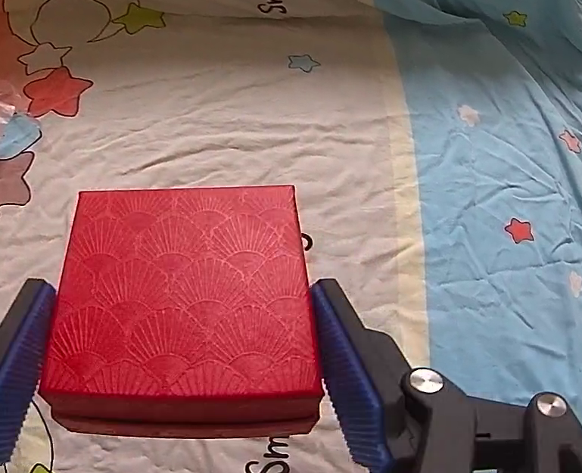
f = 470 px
<question>Give me the range from the camera to point (193, 309).
[A] 52 mm
[B] 24 mm
[C] 112 mm
[D] 11 mm</question>
<answer>C</answer>
<question>Give me the range from the camera to the red box near (182, 295).
[A] 114 mm
[B] 42 mm
[C] 25 mm
[D] 69 mm</question>
<answer>A</answer>
<question>Give me the range from the camera to the bed near (254, 144).
[A] 246 mm
[B] 74 mm
[C] 448 mm
[D] 135 mm</question>
<answer>C</answer>
<question>Give me the range from the camera to point (381, 156).
[A] 228 mm
[B] 926 mm
[C] 113 mm
[D] 459 mm</question>
<answer>D</answer>
<question>Give me the range from the camera to point (128, 148).
[A] 770 mm
[B] 243 mm
[C] 433 mm
[D] 1371 mm</question>
<answer>C</answer>
<question>Give me the range from the camera to point (66, 307).
[A] 225 mm
[B] 108 mm</question>
<answer>B</answer>
<question>Say the depth of point (289, 103).
[A] 904 mm
[B] 475 mm
[C] 249 mm</question>
<answer>B</answer>
<question>Which one is more distant from the lens: point (547, 241) or point (137, 243)?
[A] point (547, 241)
[B] point (137, 243)</question>
<answer>A</answer>
